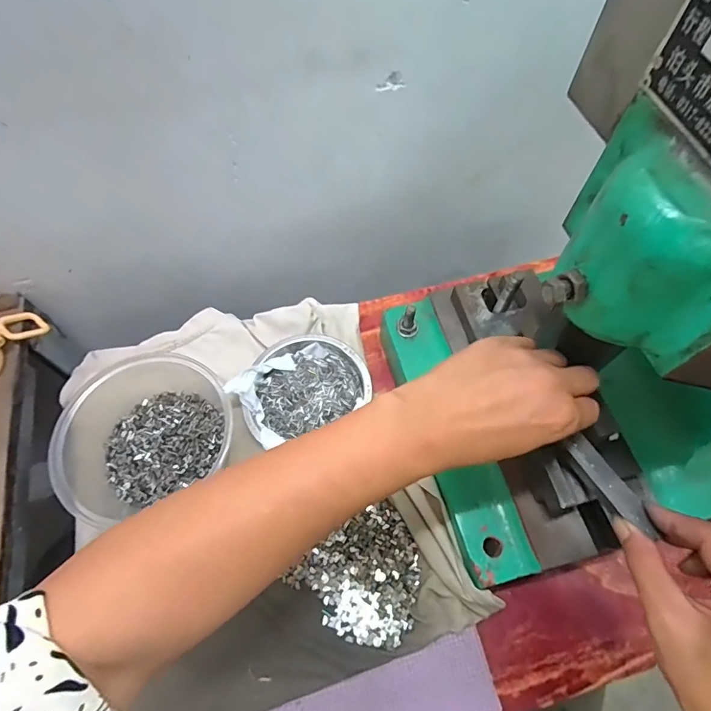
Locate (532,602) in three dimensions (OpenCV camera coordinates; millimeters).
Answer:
(152, 211, 376)

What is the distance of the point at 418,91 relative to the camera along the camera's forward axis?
39.0cm

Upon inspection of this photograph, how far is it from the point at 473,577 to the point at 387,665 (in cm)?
9.9

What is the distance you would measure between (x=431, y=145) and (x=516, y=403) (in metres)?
0.326

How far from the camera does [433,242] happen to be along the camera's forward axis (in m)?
0.596

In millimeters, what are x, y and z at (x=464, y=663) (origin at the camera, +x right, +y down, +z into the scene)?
(85, 241, 344)

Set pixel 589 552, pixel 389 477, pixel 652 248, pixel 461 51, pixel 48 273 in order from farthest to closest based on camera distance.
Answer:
1. pixel 48 273
2. pixel 461 51
3. pixel 589 552
4. pixel 389 477
5. pixel 652 248

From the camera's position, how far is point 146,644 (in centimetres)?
19.9

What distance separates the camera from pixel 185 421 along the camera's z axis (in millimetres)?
402

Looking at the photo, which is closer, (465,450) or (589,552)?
(465,450)

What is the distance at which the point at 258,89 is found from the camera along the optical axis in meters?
0.350

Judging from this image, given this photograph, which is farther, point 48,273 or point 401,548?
point 48,273

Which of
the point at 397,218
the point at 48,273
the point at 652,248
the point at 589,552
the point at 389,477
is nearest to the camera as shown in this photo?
the point at 652,248

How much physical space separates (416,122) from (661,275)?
0.314 meters

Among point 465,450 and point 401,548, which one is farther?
point 401,548

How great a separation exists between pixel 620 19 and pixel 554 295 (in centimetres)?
13.2

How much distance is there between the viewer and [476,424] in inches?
9.41

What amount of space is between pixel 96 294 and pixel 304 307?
0.242 metres

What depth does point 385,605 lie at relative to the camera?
0.359m

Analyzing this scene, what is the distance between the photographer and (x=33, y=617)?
184mm

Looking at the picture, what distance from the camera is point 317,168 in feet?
1.460

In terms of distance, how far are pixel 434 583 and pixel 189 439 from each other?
244 mm

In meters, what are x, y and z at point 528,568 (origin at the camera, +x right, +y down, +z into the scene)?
(0.131, 0.161, 0.332)
